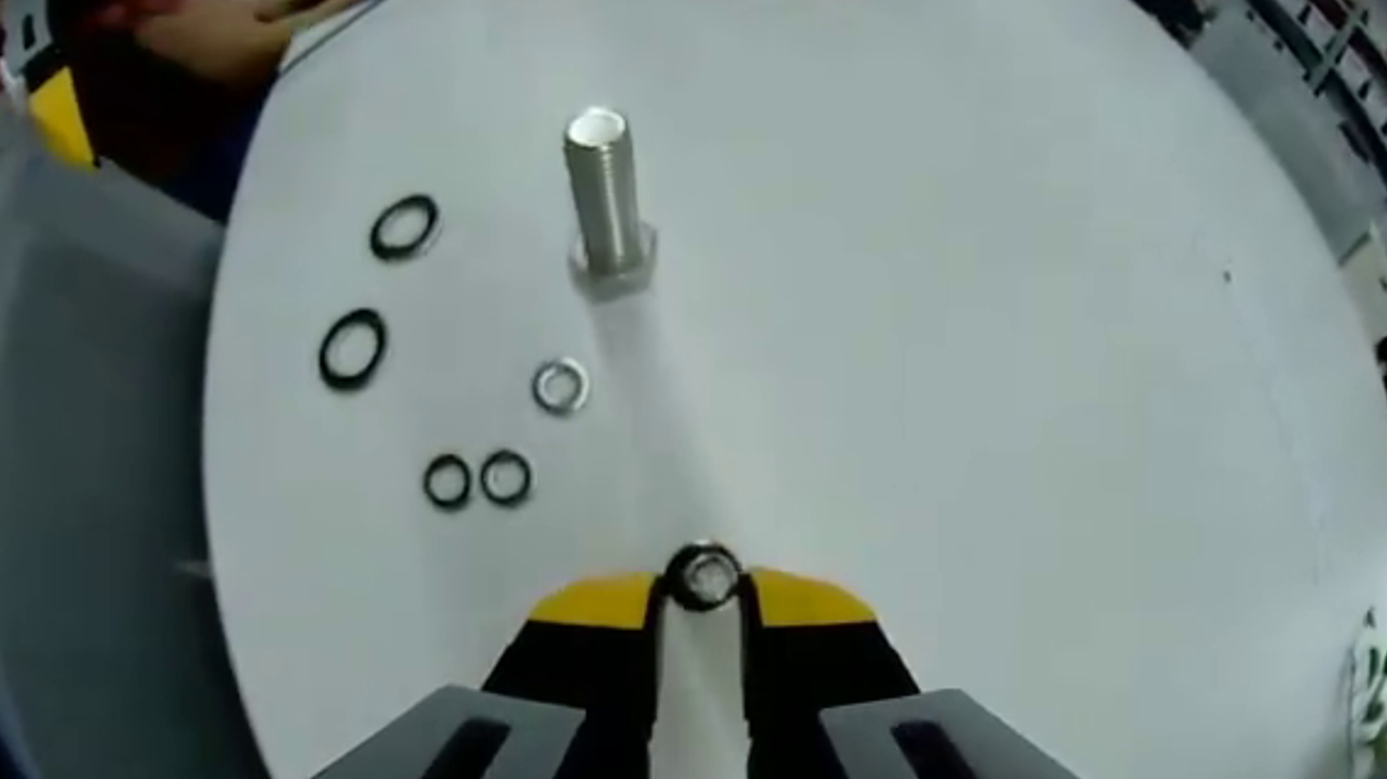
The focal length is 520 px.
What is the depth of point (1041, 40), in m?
0.307
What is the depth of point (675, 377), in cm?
17.0
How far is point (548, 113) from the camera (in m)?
0.229
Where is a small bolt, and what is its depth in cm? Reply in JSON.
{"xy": [702, 575], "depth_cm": 12.7}
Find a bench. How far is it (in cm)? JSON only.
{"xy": [982, 240], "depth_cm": 20.0}
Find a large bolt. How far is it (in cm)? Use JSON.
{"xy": [597, 191], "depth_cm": 14.3}
